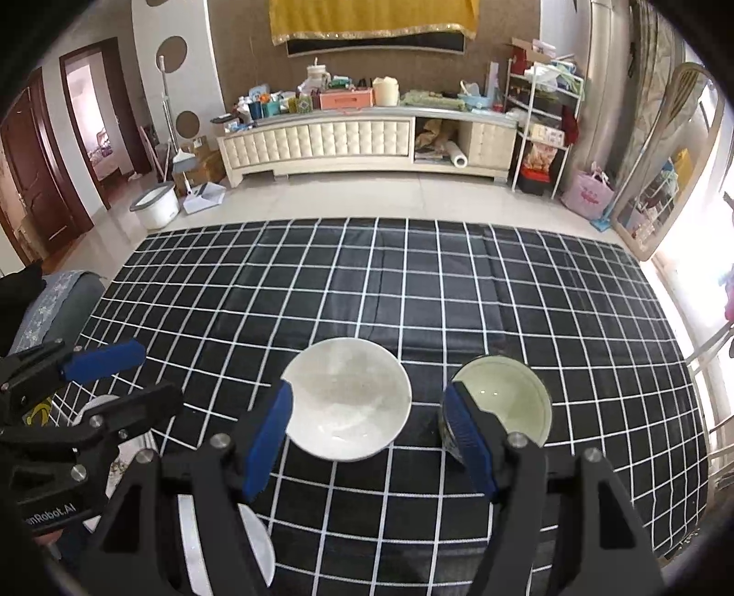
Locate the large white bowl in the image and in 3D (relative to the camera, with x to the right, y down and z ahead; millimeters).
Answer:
(351,404), at (-17, 93, 271)

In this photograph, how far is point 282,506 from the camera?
0.208 m

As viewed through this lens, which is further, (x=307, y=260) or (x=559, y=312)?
(x=307, y=260)

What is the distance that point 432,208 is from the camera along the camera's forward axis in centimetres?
126.9

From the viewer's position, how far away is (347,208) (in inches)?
50.46

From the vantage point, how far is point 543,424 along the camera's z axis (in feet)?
0.645

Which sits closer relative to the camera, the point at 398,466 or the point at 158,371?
the point at 398,466

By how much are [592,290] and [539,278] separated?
108mm

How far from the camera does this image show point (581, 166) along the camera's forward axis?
45.01 inches

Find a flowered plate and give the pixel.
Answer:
(116,475)

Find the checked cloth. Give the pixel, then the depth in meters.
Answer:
(413,284), 0.372 meters

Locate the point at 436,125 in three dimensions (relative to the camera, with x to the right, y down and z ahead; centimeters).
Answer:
(41.3, -113.3, 139.5)

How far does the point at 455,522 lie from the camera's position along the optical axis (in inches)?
7.62

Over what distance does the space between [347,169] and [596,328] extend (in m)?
1.504

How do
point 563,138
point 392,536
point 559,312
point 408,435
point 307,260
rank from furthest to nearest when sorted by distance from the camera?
point 563,138
point 307,260
point 559,312
point 408,435
point 392,536

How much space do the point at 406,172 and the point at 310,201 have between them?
0.621 metres

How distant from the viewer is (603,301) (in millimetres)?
339

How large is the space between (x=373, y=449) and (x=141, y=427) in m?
0.161

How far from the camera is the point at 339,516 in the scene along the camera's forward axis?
204 millimetres

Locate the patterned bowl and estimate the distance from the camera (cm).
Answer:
(505,399), 24.6 cm

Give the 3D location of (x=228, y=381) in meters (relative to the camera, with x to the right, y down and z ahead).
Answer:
(-0.164, 0.081, 0.292)
